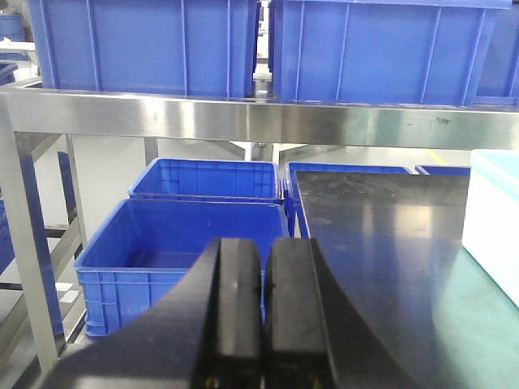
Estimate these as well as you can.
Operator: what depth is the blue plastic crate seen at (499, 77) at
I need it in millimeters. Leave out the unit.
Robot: 730
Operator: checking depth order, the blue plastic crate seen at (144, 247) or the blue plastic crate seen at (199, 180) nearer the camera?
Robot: blue plastic crate seen at (144, 247)
